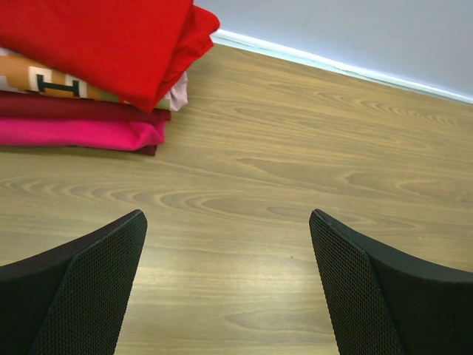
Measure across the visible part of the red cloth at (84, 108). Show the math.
Actual size ≈ 2.5 cm
Opposite edges: (84, 119), (85, 99)
Size in the image = √((85 − 84)² + (119 − 99)²) = 20 px
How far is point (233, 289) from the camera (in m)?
0.37
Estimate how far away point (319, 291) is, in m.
0.40
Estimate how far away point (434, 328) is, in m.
0.06
